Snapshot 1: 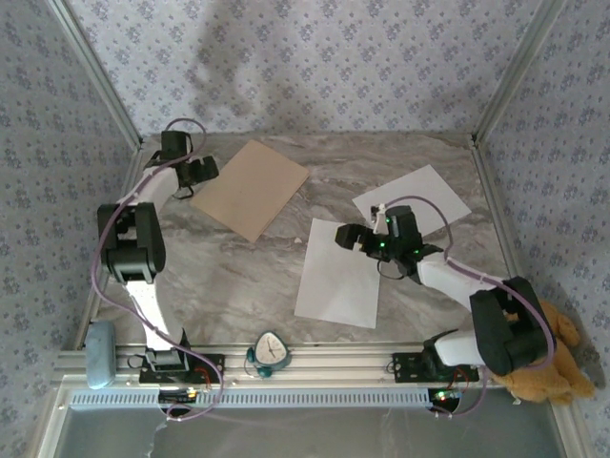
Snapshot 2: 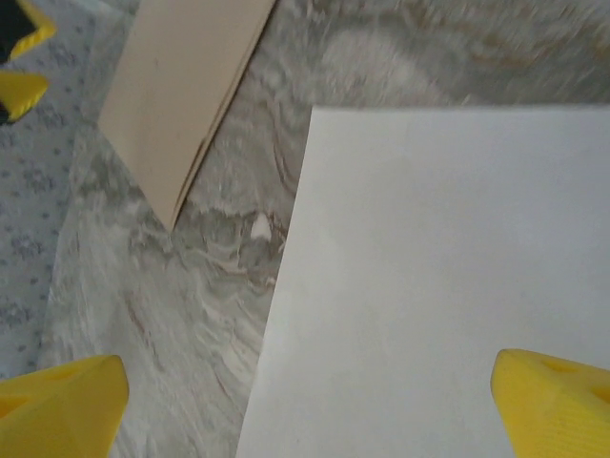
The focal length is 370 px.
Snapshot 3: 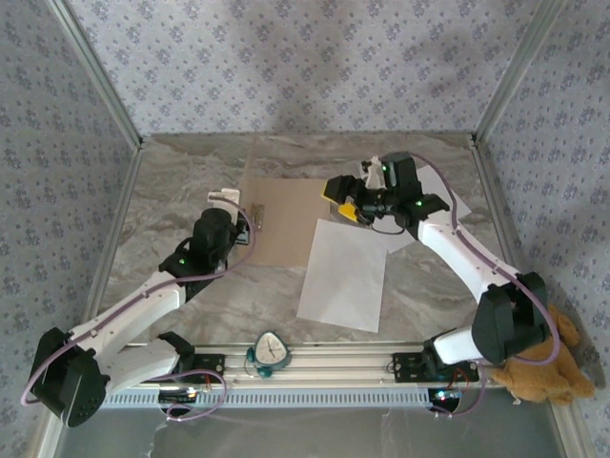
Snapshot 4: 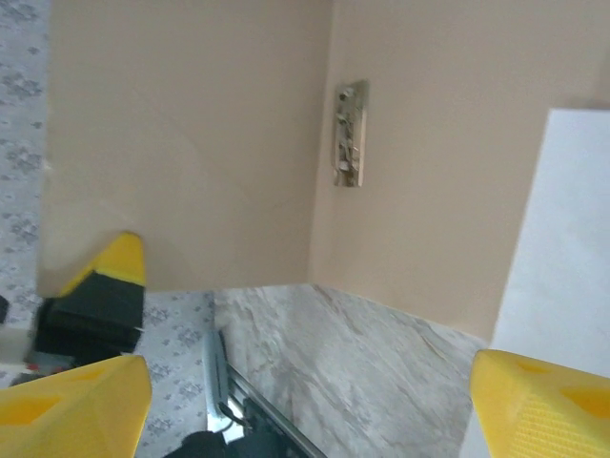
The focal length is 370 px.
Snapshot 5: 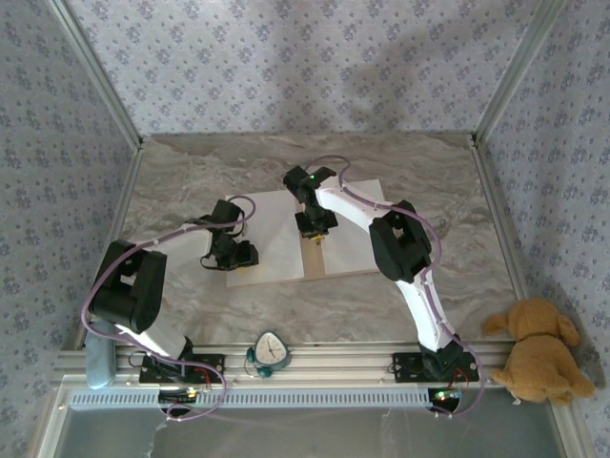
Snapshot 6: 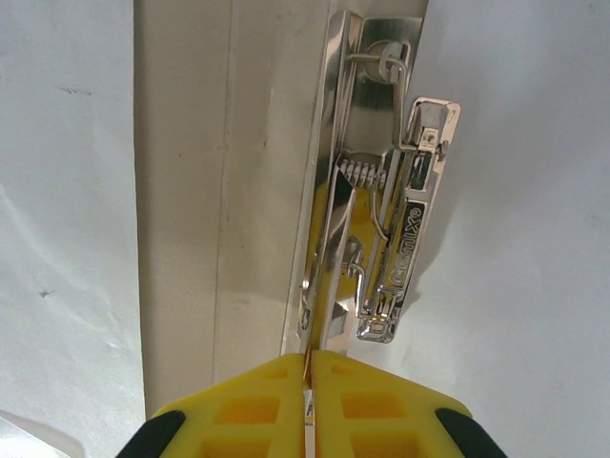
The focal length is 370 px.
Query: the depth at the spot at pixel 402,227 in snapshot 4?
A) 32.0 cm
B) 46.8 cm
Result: A
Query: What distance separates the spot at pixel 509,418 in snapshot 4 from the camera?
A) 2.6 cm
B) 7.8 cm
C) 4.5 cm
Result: B
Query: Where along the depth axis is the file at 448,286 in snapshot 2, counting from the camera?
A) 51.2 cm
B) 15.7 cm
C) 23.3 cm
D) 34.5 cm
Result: B
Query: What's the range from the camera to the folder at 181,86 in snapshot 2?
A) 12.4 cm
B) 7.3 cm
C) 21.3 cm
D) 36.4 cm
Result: D
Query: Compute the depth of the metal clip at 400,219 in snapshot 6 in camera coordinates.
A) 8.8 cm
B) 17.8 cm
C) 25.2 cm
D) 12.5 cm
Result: A
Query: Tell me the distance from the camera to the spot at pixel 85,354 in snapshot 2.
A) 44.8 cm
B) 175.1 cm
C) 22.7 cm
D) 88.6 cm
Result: A
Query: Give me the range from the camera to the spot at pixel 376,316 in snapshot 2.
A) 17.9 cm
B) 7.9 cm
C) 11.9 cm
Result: A
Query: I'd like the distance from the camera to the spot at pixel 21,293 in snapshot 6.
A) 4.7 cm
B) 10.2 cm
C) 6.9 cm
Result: B
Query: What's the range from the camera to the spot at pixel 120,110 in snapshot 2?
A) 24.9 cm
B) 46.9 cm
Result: B
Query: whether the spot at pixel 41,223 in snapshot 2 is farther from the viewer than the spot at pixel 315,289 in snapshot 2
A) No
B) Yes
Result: B
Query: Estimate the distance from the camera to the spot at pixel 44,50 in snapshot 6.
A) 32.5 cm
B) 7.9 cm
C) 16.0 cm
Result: B
